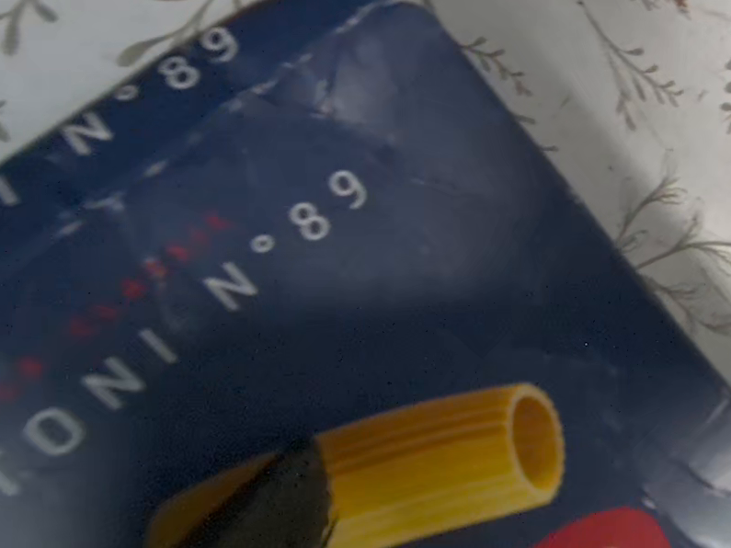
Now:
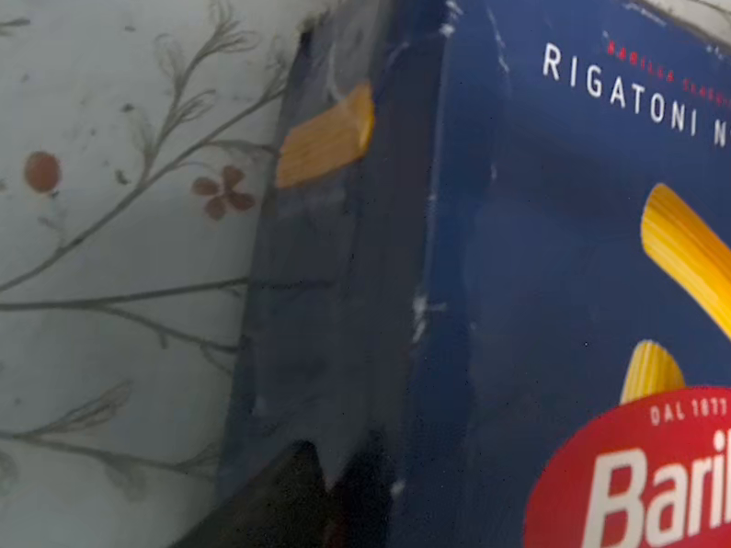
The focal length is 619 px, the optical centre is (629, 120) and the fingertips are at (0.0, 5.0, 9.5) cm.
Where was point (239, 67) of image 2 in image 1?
[667, 217]
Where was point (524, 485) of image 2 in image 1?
out of view
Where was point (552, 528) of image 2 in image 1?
out of view
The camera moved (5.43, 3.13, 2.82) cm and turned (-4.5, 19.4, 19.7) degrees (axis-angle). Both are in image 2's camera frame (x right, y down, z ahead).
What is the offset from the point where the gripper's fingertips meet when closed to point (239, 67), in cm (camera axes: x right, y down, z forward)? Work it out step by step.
Same point in image 1: (667, 217)
Lens distortion: small
Corrected for the turn = (667, 217) rotated by (4.5, -19.4, -19.7) degrees = (481, 188)
Parallax in x = 481 − 239 = 242 px
Pixels from centre = 481 − 629 = -148 px
Depth = (focal length × move right − pixels from centre × move ahead) / parallax = (619 × 5.43 − (-148) × 2.82) / 242 = (3361.17 − (-417.36)) / 242 = 3778.53 / 242 = 15.6 cm
Right of the camera = (x − centre x) × depth / focal length = (239 − 629) × 15.6 / 619 = -9.8 cm
Down from the camera = (y − centre y) × depth / focal length = (67 − 120) × 15.6 / 619 = -1.3 cm
From the fingertips = (right, down, depth) − fingertips = (-9.8, -1.3, 15.6) − (0.0, 5.0, 9.5) = (-9.8, -6.3, 6.1) cm
Between the fingers? no
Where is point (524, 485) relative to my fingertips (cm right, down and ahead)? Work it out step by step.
Same point in image 1: out of view, so can't triangulate
Depth by eye ≈ 9.2 cm
Right of the camera ≈ -1.6 cm
Down from the camera ≈ 5.1 cm
From the fingertips = (right, down, depth) − fingertips = (-1.6, 5.1, 9.2) − (0.0, 5.0, 9.5) = (-1.6, 0.1, -0.3) cm
Between the fingers? yes
